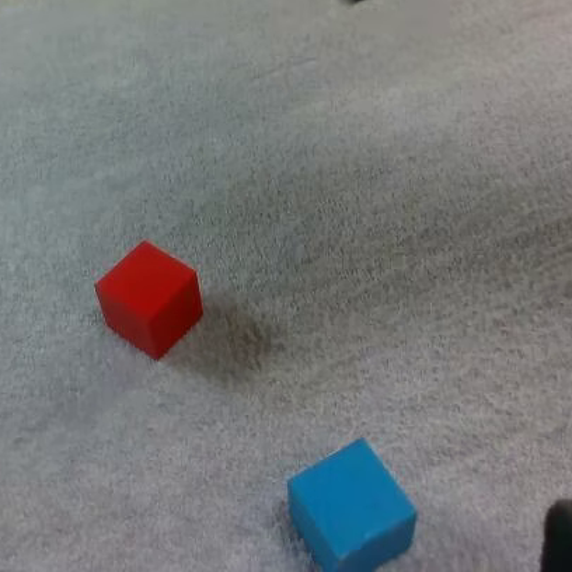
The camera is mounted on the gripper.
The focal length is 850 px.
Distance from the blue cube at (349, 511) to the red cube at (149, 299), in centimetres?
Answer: 13.1 cm
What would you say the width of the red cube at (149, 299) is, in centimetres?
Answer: 4.9 cm
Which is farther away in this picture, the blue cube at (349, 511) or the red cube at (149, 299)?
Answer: The red cube
